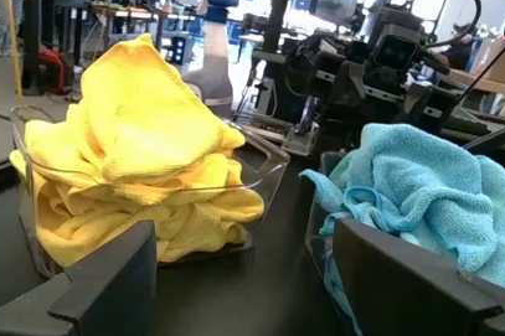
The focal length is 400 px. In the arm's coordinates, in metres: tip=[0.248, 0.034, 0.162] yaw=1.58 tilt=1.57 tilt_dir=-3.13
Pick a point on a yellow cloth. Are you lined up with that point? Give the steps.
Yellow cloth: at (135, 164)
Spot straight below the gripper: below the picture
Error right in the picture ≈ -0.053 m
Error up in the picture ≈ 0.182 m
Picture right, in the arm's axes = (cos(yaw), sin(yaw)) = (cos(1.58), sin(1.58)) = (-0.009, 1.000)
Picture up, in the arm's axes = (-sin(yaw), cos(yaw)) = (-1.000, -0.009)
Move = error right * picture right + error up * picture up = -0.053 * (-0.009, 1.000) + 0.182 * (-1.000, -0.009) = (-0.182, -0.055) m
New position = tip + move = (0.248, 0.034) + (-0.182, -0.055) = (0.066, -0.021) m
Distance to move = sqrt((-0.182)^2 + (-0.055)^2) = 0.190 m
Lined up (within 0.02 m)? 0.190 >= 0.02, so no
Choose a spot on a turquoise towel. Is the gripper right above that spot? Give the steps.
Turquoise towel: at (433, 194)
Spot straight below the gripper: below the picture
Error right in the picture ≈ 0.158 m
Error up in the picture ≈ 0.165 m
Picture right, in the arm's axes = (cos(yaw), sin(yaw)) = (cos(1.58), sin(1.58)) = (-0.009, 1.000)
Picture up, in the arm's axes = (-sin(yaw), cos(yaw)) = (-1.000, -0.009)
Move = error right * picture right + error up * picture up = 0.158 * (-0.009, 1.000) + 0.165 * (-1.000, -0.009) = (-0.166, 0.157) m
New position = tip + move = (0.248, 0.034) + (-0.166, 0.157) = (0.082, 0.191) m
Distance to move = sqrt((-0.166)^2 + 0.157^2) = 0.228 m
Lined up (within 0.02 m)? 0.228 >= 0.02, so no
